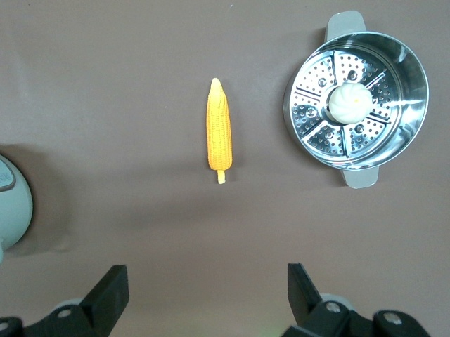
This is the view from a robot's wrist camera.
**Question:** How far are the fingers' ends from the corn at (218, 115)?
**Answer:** The corn at (218, 115) is 39 cm away.

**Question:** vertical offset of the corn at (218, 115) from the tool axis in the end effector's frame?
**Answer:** It's 12 cm up.

